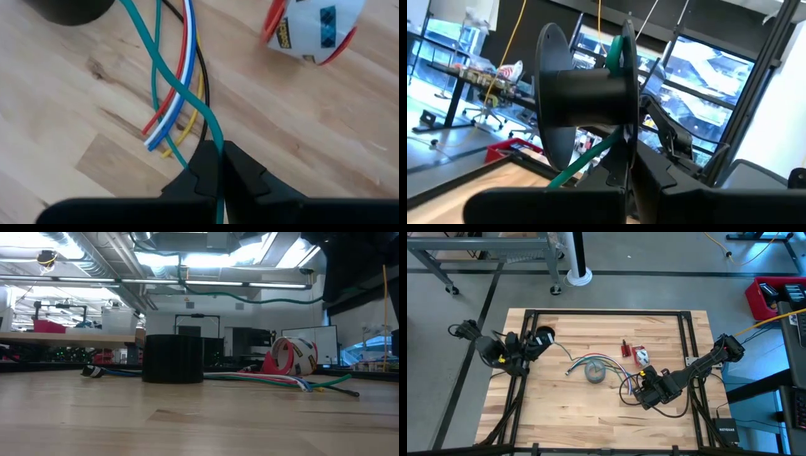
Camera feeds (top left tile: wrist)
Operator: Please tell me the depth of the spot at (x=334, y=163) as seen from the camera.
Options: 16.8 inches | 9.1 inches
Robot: 9.1 inches
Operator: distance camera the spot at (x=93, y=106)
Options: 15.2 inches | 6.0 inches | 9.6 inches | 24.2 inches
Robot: 9.6 inches
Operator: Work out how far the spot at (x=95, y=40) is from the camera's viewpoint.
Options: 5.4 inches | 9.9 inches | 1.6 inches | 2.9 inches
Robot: 9.9 inches
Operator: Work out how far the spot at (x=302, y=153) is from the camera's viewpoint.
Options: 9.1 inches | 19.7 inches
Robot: 9.1 inches
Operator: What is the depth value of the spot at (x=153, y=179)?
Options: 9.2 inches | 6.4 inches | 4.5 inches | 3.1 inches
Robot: 9.2 inches
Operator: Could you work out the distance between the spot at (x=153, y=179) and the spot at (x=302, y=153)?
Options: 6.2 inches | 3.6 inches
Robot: 6.2 inches
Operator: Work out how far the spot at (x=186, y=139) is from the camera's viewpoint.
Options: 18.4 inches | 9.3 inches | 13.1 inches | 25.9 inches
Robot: 9.3 inches
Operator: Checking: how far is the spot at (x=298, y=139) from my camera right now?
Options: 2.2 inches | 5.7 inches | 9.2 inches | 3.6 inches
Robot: 9.2 inches
